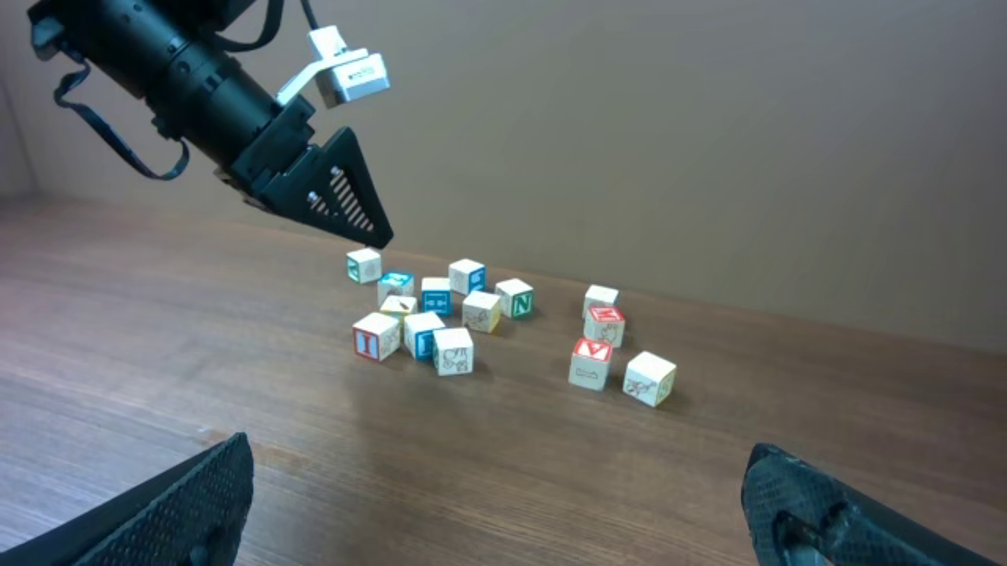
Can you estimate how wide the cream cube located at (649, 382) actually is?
40 mm
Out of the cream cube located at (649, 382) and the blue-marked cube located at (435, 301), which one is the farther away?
the blue-marked cube
